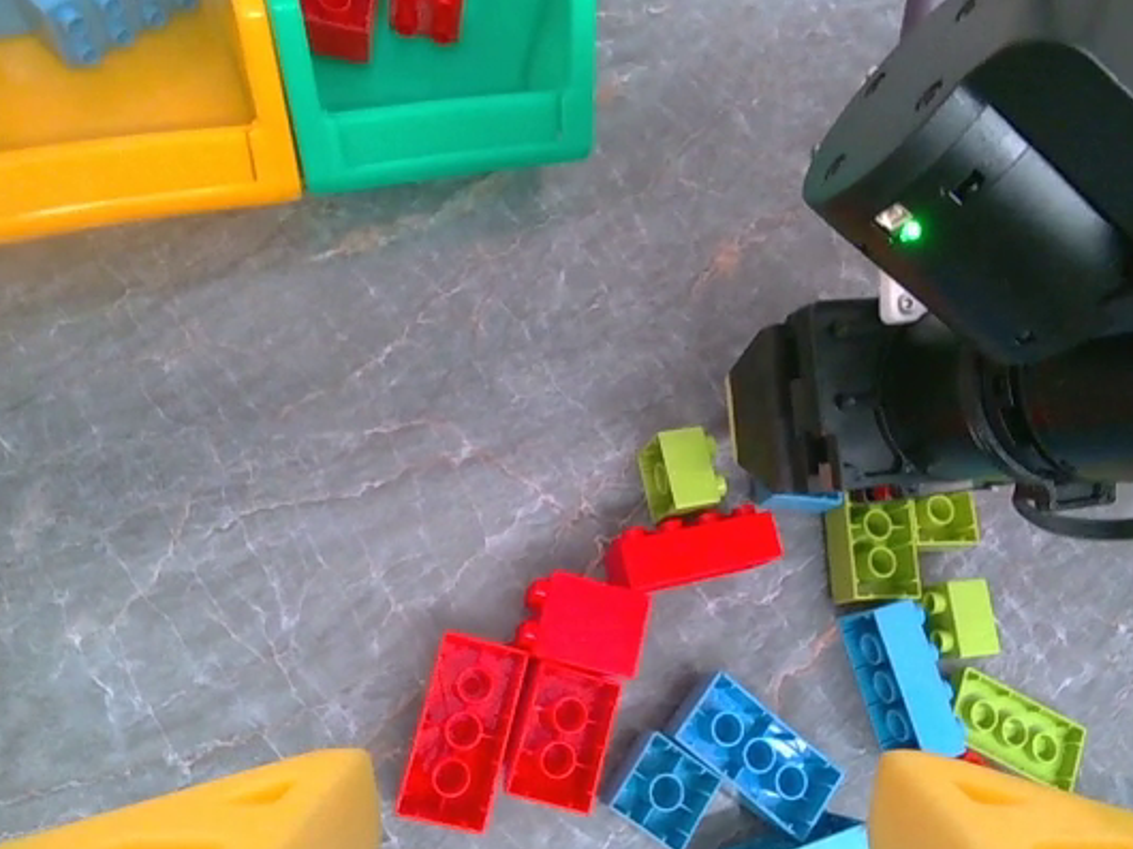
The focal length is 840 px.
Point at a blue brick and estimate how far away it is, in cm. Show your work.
Position in the image: (723, 726)
Endpoints: (733, 783), (784, 723)
Span in pixels = √((784 - 733)² + (783 - 723)²) = 79 px
Real span ≈ 3.0 cm
Distance from the camera = focal length × real span / span in pixels = 840 × 3.0 / 79 = 31.9 cm
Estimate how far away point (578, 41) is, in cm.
33.3
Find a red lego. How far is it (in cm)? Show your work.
Position in the image: (447, 785)
Endpoints: (439, 823), (487, 641)
Span in pixels = √((487 - 439)² + (823 - 641)²) = 188 px
Real span ≈ 6.3 cm
Distance from the camera = focal length × real span / span in pixels = 840 × 6.3 / 188 = 28.1 cm
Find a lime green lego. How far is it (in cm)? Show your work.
Position in the image: (960, 623)
Endpoints: (952, 583), (968, 658)
Span in pixels = √((968 - 952)² + (658 - 583)²) = 77 px
Real span ≈ 3.1 cm
Distance from the camera = focal length × real span / span in pixels = 840 × 3.1 / 77 = 33.8 cm
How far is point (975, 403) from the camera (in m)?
0.229
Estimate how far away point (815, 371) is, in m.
0.262
